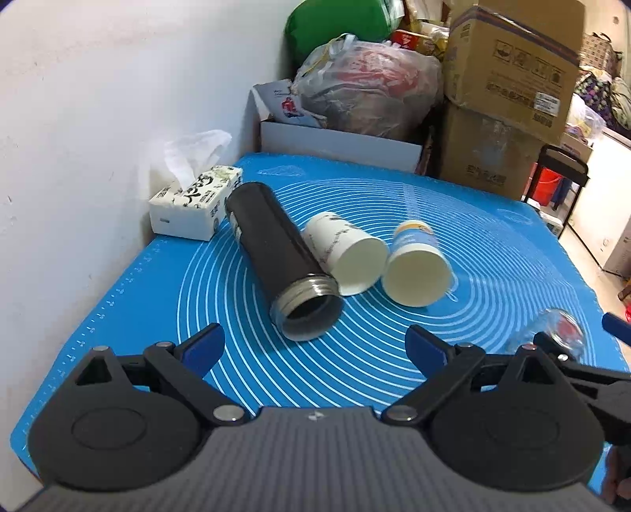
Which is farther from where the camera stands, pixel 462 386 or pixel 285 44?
pixel 285 44

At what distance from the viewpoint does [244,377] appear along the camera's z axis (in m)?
0.223

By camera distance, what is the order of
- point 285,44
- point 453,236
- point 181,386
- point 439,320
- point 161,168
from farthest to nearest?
point 285,44
point 453,236
point 161,168
point 439,320
point 181,386

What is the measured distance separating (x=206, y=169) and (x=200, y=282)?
0.177m

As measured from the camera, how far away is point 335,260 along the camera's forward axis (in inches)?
10.73

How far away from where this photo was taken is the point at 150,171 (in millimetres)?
340

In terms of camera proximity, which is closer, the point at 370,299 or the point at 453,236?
the point at 370,299

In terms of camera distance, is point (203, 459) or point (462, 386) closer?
point (203, 459)

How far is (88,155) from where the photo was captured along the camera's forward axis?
0.744 feet

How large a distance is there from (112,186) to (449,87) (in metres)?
0.695

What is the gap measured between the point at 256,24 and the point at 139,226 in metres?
0.502

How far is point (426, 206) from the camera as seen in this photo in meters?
0.494

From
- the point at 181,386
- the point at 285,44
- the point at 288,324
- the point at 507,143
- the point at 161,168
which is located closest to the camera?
the point at 181,386

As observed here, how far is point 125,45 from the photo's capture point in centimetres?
21.4

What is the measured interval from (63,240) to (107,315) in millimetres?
92

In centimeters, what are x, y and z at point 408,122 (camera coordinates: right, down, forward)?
(21.6, -31.5, 62.1)

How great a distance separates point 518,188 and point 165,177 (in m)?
0.771

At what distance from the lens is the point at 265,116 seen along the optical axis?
0.674m

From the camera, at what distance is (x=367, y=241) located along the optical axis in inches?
10.93

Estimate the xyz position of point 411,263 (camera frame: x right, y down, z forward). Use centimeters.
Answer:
(9.2, 0.7, 27.5)

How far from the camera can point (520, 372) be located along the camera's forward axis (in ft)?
0.228

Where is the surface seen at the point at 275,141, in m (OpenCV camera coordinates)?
(-0.096, -0.270, 0.653)

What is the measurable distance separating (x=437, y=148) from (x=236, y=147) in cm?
50.2
